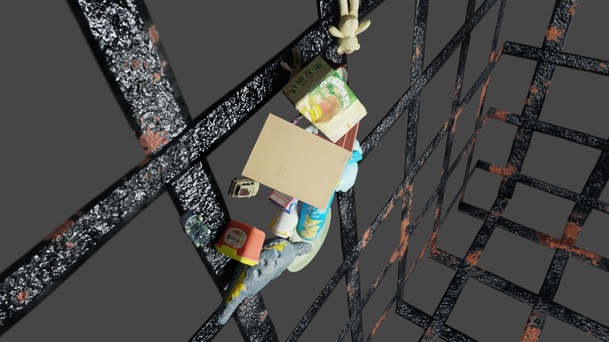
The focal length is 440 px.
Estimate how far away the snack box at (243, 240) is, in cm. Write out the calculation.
Edges: (216, 242), (259, 260)
Physical size parallel to the image plane ~ 10.4 cm
Size in pixels = sqrt((259 - 216)**2 + (260 - 242)**2) = 47 px
Distance from the camera = focal length * physical size / size in pixels = 440 * 10.4 / 47 = 97.4 cm
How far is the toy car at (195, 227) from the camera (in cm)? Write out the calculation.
Edges: (184, 213), (205, 240)
Physical size parallel to the image plane ~ 6.8 cm
Size in pixels = sqrt((205 - 184)**2 + (240 - 213)**2) = 34 px
Distance from the camera = focal length * physical size / size in pixels = 440 * 6.8 / 34 = 88.0 cm
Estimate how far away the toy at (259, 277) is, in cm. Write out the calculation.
Edges: (215, 323), (310, 243)
Physical size parallel to the image plane ~ 31.1 cm
Size in pixels = sqrt((310 - 215)**2 + (323 - 243)**2) = 124 px
Distance from the camera = focal length * physical size / size in pixels = 440 * 31.1 / 124 = 110.4 cm
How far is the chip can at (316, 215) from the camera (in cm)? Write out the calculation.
Edges: (333, 190), (316, 238)
Physical size parallel to the image plane ~ 12.7 cm
Size in pixels = sqrt((333 - 316)**2 + (238 - 190)**2) = 51 px
Distance from the camera = focal length * physical size / size in pixels = 440 * 12.7 / 51 = 109.6 cm
